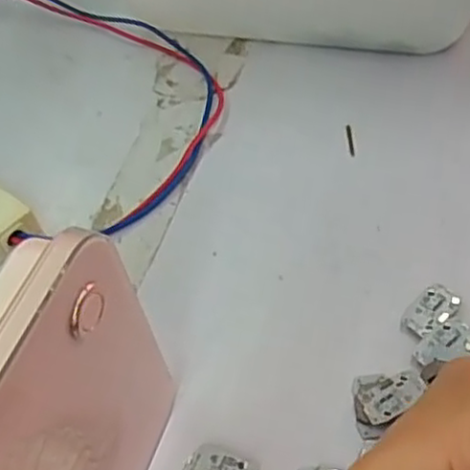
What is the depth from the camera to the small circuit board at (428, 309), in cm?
33.8
